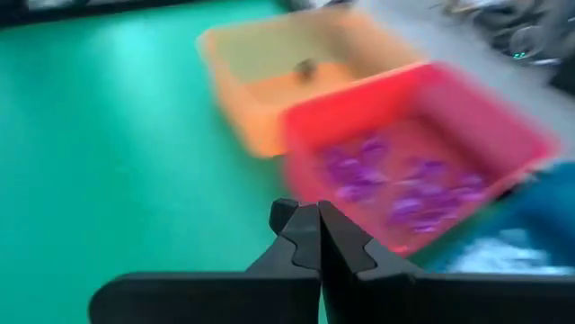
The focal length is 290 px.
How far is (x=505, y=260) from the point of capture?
0.219 meters

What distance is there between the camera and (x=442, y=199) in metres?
0.252

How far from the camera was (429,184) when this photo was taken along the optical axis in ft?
0.854

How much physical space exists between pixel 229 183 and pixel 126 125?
122 mm

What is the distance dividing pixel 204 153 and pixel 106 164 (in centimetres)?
8.2

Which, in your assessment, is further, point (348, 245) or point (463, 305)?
point (348, 245)

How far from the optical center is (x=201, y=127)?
285 mm

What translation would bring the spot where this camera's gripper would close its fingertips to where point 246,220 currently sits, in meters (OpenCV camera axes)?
(-0.045, 0.027, 0.121)

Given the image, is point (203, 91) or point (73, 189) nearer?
point (73, 189)

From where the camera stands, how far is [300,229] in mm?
79

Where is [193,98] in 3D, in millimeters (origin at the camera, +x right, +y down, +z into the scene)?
(-103, -69, 309)

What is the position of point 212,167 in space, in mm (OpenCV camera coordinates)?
(-69, 4, 258)

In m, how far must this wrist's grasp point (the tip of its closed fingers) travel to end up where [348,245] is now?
0.038

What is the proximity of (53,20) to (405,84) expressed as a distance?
17.53 inches

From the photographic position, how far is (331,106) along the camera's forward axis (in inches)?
9.21

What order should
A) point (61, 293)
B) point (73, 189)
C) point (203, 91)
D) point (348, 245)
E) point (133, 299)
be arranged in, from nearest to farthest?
point (133, 299), point (348, 245), point (61, 293), point (73, 189), point (203, 91)

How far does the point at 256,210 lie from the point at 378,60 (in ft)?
0.718

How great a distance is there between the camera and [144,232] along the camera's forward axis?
8.50 inches

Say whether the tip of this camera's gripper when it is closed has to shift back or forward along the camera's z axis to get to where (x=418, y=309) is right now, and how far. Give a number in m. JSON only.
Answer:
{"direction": "back", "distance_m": 0.069}

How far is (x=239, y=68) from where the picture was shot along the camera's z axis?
0.297 metres

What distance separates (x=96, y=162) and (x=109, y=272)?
0.100m

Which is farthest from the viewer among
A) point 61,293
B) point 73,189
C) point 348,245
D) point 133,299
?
point 73,189

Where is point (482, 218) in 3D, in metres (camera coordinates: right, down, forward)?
(0.163, 0.047, 0.242)

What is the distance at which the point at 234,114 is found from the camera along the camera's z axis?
0.279 m

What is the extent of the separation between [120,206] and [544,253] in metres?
0.336

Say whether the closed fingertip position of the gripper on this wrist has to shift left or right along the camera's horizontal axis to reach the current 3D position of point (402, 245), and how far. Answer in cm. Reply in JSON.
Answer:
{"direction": "right", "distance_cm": 7.7}

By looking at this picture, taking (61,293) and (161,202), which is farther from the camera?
(161,202)
